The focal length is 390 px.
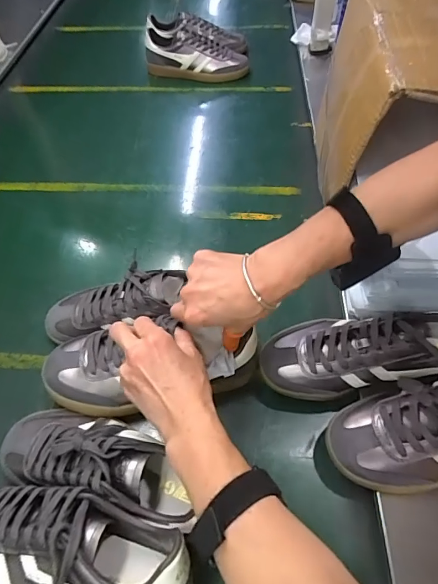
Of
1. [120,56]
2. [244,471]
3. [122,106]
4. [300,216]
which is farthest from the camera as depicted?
[120,56]

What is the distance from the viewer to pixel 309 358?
462 millimetres

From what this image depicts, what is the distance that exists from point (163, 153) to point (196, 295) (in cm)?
48.4

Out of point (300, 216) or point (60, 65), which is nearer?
point (300, 216)

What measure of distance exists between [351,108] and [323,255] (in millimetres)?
224

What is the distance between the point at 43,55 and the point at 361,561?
149.6cm

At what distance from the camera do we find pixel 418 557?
2.316 ft

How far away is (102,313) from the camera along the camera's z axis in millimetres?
516

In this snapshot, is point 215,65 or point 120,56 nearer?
point 215,65

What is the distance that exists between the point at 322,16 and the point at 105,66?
67.8cm

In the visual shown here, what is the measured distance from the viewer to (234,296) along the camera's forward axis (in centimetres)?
38.5

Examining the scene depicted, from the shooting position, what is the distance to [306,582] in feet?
0.83

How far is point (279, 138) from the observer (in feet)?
2.54

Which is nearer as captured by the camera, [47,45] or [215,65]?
[215,65]

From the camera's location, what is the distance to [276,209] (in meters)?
0.68

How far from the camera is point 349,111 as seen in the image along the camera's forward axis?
1.501ft

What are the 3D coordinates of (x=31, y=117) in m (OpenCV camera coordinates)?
(-0.448, -0.421, 0.895)

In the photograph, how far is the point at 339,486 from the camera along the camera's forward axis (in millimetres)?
468

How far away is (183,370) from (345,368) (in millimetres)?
185

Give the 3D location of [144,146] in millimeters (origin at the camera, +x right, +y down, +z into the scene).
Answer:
(-157, -314, 803)

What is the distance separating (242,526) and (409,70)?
430 mm

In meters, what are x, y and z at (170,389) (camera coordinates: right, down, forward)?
(-0.043, 0.083, 0.368)

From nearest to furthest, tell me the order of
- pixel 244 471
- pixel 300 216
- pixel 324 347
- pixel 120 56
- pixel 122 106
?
pixel 244 471, pixel 324 347, pixel 300 216, pixel 122 106, pixel 120 56
